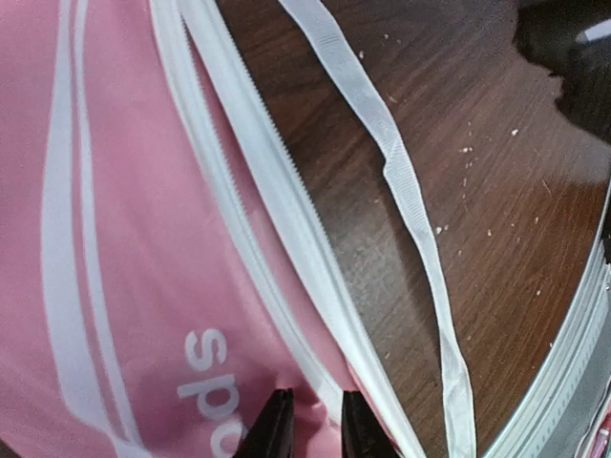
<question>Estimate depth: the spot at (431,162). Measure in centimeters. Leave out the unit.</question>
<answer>14.6</answer>
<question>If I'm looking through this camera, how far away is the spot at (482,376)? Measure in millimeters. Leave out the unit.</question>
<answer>173</answer>
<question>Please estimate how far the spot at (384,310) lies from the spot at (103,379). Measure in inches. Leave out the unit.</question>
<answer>4.4</answer>
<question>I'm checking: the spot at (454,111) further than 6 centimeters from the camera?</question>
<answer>yes</answer>
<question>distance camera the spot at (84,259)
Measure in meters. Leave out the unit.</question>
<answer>0.070</answer>
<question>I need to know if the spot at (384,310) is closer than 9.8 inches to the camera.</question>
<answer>yes</answer>
